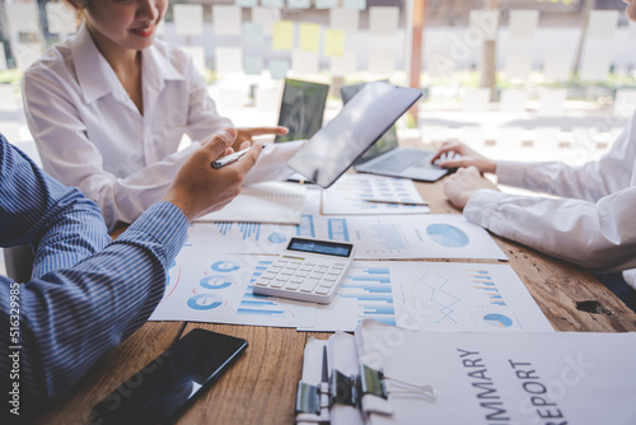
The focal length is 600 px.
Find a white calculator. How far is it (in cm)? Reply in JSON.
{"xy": [307, 271], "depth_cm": 76.4}
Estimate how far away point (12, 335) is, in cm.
53.9
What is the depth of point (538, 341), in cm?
61.8
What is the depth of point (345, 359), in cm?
59.3
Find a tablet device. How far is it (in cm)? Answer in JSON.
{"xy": [352, 131], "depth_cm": 101.0}
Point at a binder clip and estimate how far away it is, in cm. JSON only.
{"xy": [382, 392], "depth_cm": 54.6}
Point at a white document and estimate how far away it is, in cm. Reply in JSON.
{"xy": [411, 237], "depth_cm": 90.2}
